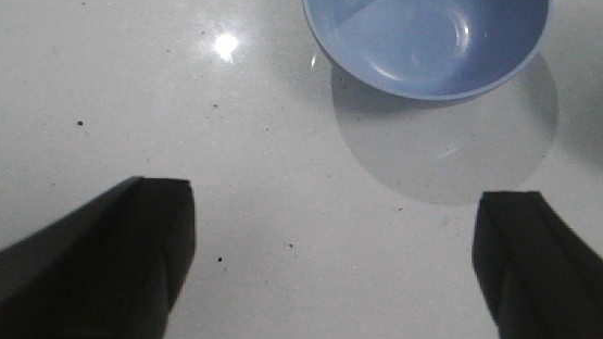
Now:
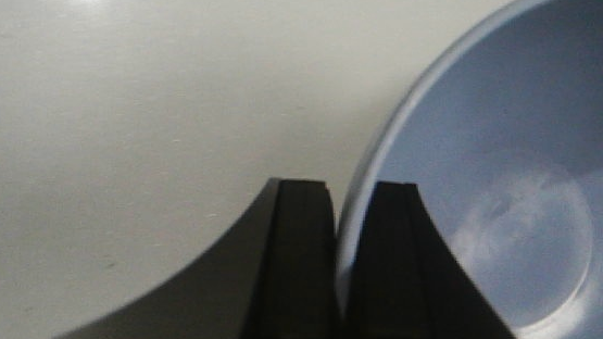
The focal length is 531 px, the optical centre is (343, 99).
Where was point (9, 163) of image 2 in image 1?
[271, 9]
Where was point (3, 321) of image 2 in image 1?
[257, 115]
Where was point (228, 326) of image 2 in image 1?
on the gripper
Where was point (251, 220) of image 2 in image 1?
on the gripper
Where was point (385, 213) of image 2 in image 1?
on the gripper
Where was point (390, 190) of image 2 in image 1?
on the gripper
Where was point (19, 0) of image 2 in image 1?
out of view
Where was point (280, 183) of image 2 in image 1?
on the gripper
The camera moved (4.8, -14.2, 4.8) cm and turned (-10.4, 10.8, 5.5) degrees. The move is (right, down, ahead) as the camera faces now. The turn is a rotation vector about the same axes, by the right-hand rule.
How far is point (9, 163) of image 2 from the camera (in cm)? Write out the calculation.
In image 1: (271, 9)
Lens distortion: small
With the camera's turn undone = (271, 9) rotated by (10.4, -10.8, -5.5) degrees = (144, -88)
Shift in y = -88 - 163 = -251 px
Pixels from centre = -88 - 99 = -187 px
Depth = (focal length * move down - pixels from centre * move ahead) / shift = (531 * (-14.2) - (-187) * 4.8) / (-251) = (-7540.2 - (-897.6)) / (-251) = -6642.6 / (-251) = 26.5 cm
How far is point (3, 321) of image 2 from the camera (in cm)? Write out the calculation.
In image 1: (257, 115)
Lens distortion: small
With the camera's turn undone = (257, 115) rotated by (10.4, -10.8, -5.5) degrees = (145, 30)
Shift in y = 30 - 321 = -291 px
Pixels from centre = 30 - 99 = -69 px
Depth = (focal length * move down - pixels from centre * move ahead) / shift = (531 * (-14.2) - (-69) * 4.8) / (-291) = (-7540.2 - (-331.2)) / (-291) = -7209 / (-291) = 24.8 cm
